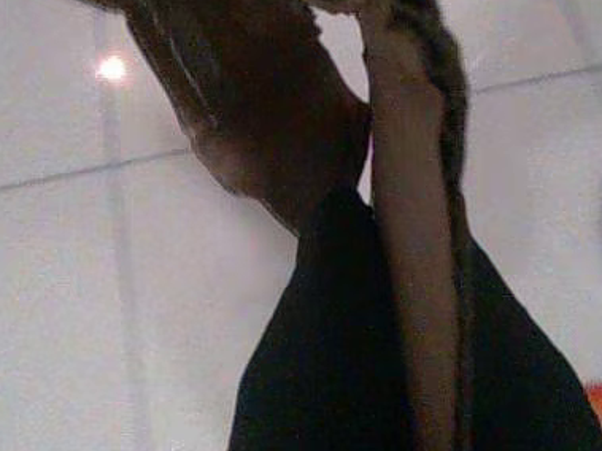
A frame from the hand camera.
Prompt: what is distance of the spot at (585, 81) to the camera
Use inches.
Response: 26.8 in.

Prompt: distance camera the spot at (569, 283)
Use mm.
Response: Roughly 634 mm.

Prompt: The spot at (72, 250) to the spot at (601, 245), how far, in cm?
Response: I get 54.3 cm.

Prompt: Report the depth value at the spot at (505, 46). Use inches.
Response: The camera is 27.4 in from the spot at (505, 46).

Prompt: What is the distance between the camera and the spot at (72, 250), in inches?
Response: Its depth is about 26.9 in.

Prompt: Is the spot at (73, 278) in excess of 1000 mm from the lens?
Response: No

